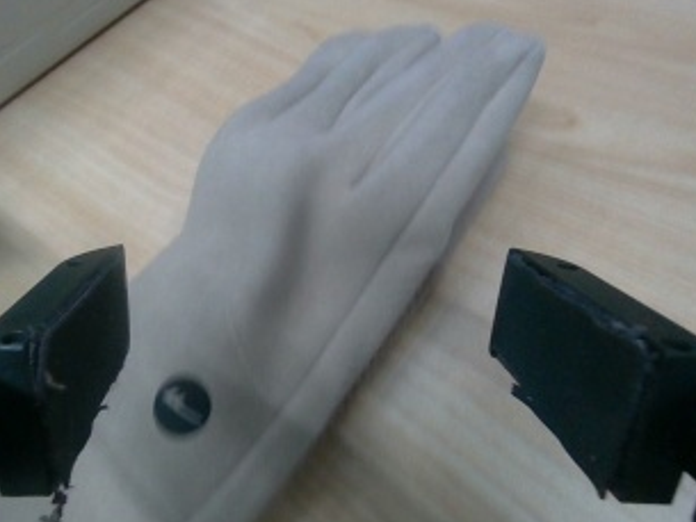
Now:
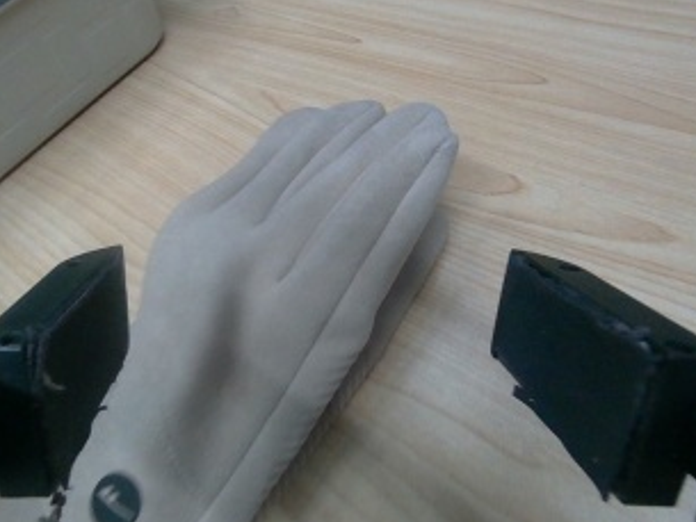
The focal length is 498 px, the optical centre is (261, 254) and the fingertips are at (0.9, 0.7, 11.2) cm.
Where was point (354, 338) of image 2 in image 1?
[431, 247]
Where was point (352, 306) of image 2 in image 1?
[432, 214]
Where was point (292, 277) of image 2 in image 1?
[370, 181]
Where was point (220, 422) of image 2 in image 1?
[288, 328]
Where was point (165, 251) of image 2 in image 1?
[220, 160]
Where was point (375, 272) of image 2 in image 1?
[458, 178]
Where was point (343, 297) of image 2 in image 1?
[422, 204]
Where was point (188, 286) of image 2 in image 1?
[251, 191]
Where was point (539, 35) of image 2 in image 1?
out of view
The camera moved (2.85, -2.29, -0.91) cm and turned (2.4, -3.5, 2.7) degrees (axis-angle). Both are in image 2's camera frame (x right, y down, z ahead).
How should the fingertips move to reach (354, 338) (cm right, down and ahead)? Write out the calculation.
In image 1: (431, 247)
Lens distortion: small
Without the rotation = (431, 247) rotated by (-2.4, 3.5, -2.7) degrees = (466, 259)
Shift in x = 466 - 354 = 112 px
Pixels from centre = 466 - 261 = 205 px
Depth = (focal length · move right - pixels from centre · move ahead) / shift = (498 · 2.85 - 205 · (-0.91)) / 112 = (1419.3 - (-186.55)) / 112 = 1605.85 / 112 = 14.3 cm
Right of the camera = (x - centre x) · depth / focal length = (354 - 261) · 14.3 / 498 = 2.7 cm
Down from the camera = (y - centre y) · depth / focal length = (338 - 254) · 14.3 / 498 = 2.4 cm
Offset = (right, down, depth) - fingertips = (2.7, 2.4, 14.3) - (0.9, 0.7, 11.2) = (1.8, 1.7, 3.1) cm
Between the fingers? no
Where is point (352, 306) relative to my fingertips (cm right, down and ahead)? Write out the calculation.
In image 1: (432, 214)
Lens distortion: small
Without the rotation = (432, 214) rotated by (-2.4, 3.5, -2.7) degrees = (465, 225)
Shift in x = 465 - 352 = 113 px
Pixels from centre = 465 - 261 = 204 px
Depth = (focal length · move right - pixels from centre · move ahead) / shift = (498 · 2.85 - 204 · (-0.91)) / 113 = (1419.3 - (-185.64)) / 113 = 1604.94 / 113 = 14.2 cm
Right of the camera = (x - centre x) · depth / focal length = (352 - 261) · 14.2 / 498 = 2.6 cm
Down from the camera = (y - centre y) · depth / focal length = (306 - 254) · 14.2 / 498 = 1.5 cm
Offset = (right, down, depth) - fingertips = (2.6, 1.5, 14.2) - (0.9, 0.7, 11.2) = (1.7, 0.8, 3.0) cm
Between the fingers? no
